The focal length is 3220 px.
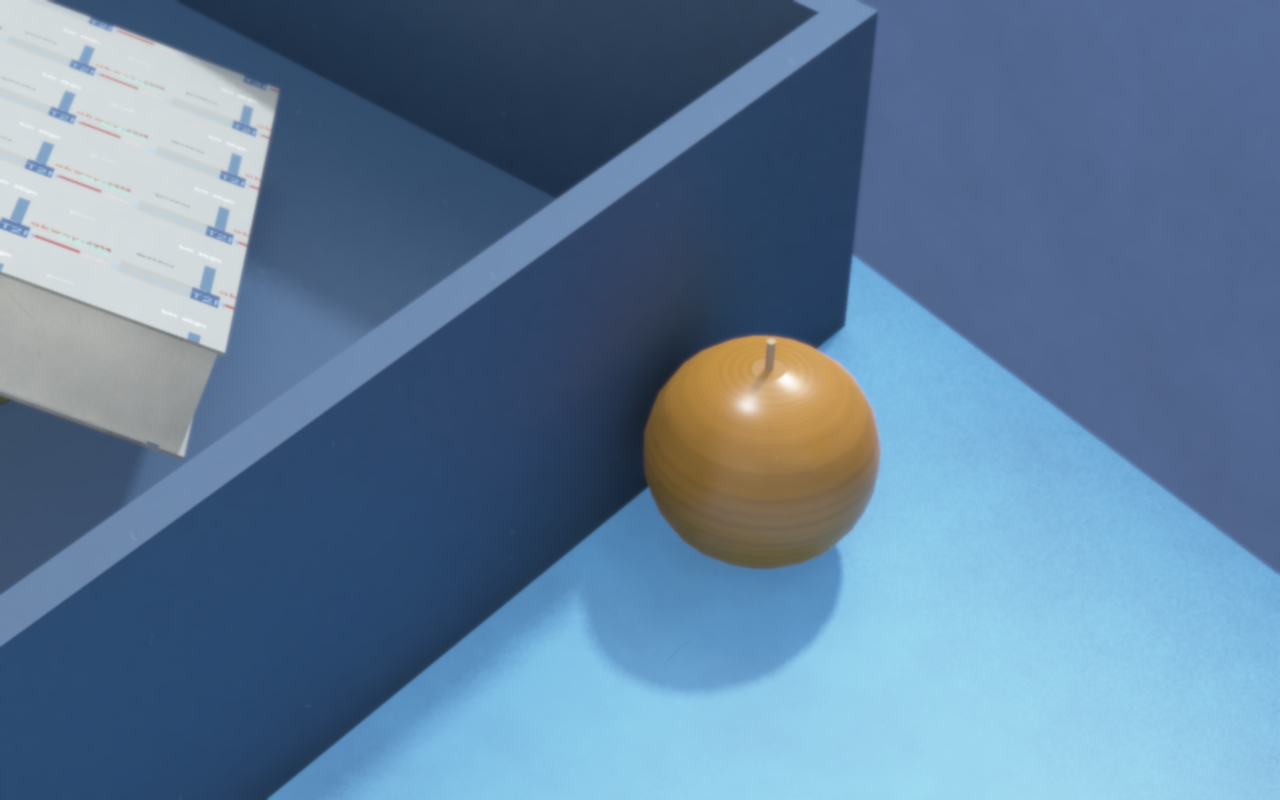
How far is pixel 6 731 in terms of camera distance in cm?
75.2

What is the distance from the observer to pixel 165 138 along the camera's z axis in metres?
0.964

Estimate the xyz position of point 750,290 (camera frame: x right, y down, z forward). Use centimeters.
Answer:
(3.3, -3.3, 96.1)

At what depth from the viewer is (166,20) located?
113.5cm

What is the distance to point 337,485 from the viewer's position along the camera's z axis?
2.695ft

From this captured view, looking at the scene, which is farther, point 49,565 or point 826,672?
point 826,672

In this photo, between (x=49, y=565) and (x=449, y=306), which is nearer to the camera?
(x=49, y=565)

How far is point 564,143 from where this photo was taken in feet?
3.439

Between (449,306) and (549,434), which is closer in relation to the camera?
(449,306)

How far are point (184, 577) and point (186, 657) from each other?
0.087 feet

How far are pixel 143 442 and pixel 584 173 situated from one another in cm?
25.7

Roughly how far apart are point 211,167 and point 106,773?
0.229 metres

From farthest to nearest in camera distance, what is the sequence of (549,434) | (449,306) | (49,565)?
(549,434) → (449,306) → (49,565)

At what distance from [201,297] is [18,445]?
0.439ft

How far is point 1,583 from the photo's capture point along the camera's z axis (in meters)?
0.917

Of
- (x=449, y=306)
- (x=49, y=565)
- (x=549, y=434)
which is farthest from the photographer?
(x=549, y=434)

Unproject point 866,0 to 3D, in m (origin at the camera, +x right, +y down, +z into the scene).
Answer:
(0.112, -0.197, 1.589)

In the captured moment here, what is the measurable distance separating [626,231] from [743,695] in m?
0.134

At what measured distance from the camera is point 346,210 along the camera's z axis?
3.464 feet

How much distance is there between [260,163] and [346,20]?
0.407ft

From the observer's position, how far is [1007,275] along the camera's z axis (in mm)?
1586

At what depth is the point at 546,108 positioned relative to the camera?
41.15 inches

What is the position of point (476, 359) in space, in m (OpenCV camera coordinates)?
(-0.043, -0.011, 0.850)
